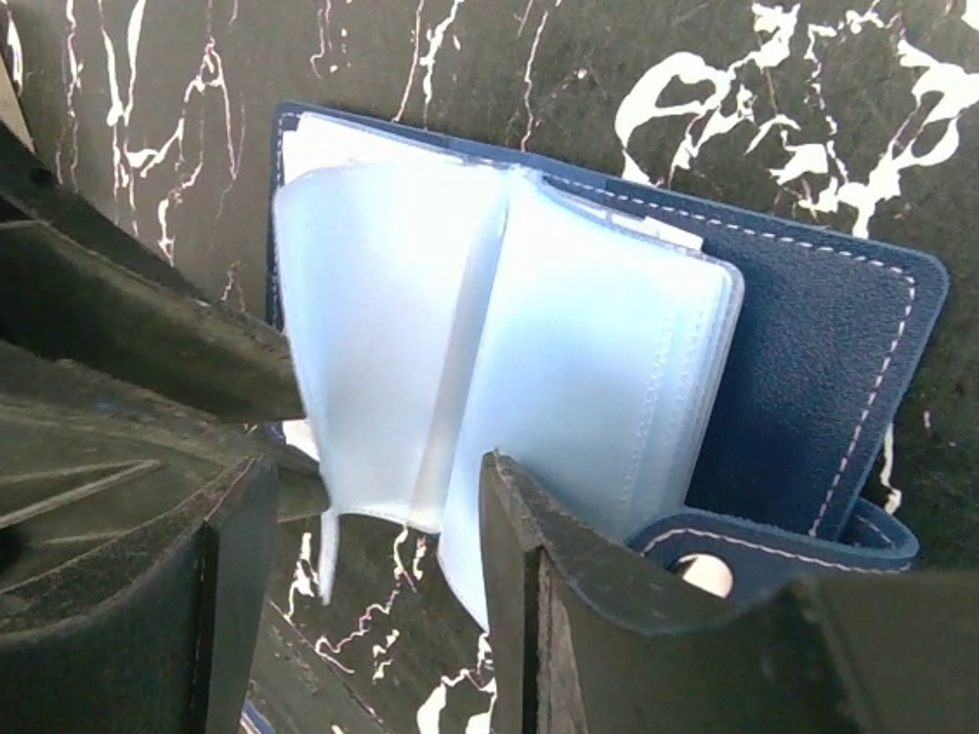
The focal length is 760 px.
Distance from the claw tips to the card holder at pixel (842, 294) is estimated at 8.8 centimetres.
